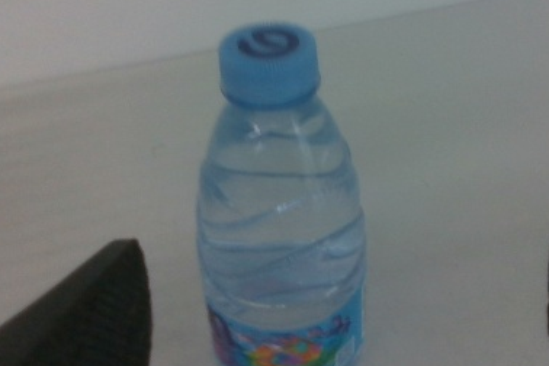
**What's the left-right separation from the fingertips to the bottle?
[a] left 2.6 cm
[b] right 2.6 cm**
[a] left 2.6 cm

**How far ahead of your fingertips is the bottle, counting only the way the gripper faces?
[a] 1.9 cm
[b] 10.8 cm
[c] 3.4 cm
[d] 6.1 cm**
[b] 10.8 cm

